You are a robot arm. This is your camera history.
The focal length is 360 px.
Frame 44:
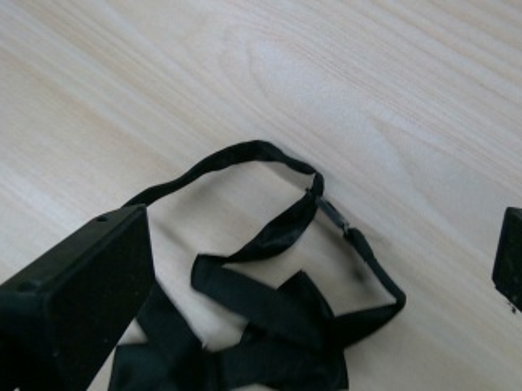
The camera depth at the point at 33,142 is 17.9 centimeters.
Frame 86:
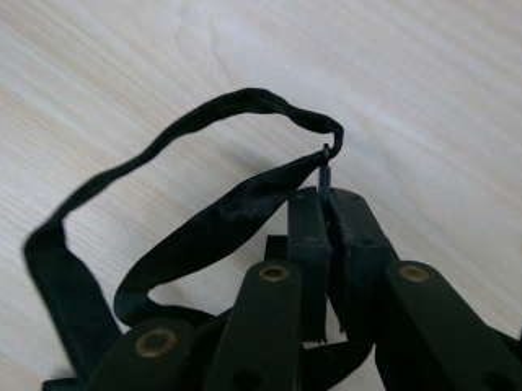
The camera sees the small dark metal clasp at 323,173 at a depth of 11.2 centimeters.
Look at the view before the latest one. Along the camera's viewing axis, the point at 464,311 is 14.7 centimeters out.
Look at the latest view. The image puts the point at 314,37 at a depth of 14.5 centimeters.
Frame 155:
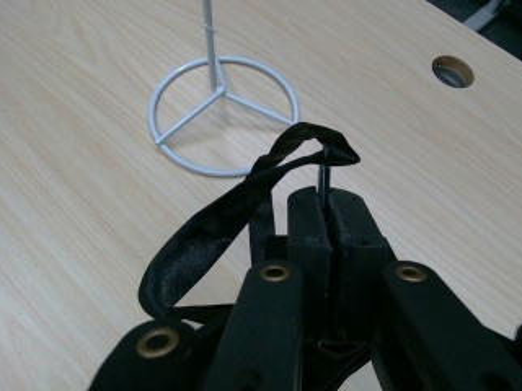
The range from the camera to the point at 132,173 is 30.3 centimeters.
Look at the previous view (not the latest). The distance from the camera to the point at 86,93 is 14.5 centimeters.
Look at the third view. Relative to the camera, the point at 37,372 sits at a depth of 23.6 centimeters.
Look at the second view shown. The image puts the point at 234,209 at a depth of 12.3 centimeters.
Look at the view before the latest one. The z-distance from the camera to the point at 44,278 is 13.9 centimeters.
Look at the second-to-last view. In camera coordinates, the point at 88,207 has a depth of 14.2 centimeters.
